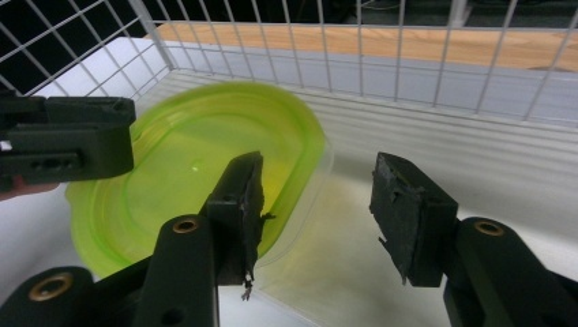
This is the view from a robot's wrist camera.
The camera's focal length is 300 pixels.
- camera depth of the ribbed white basket floor at pixel [477, 157]: 167 mm
- nearer to lens (the surface at [229, 150] / the surface at [475, 141]): the surface at [229, 150]
- camera range to the surface at [530, 177]: 152 mm
- the surface at [157, 34]-the surface at [308, 190] closer to camera: the surface at [308, 190]
- line length the ribbed white basket floor at pixel [477, 157] to the surface at [157, 34]: 298 mm
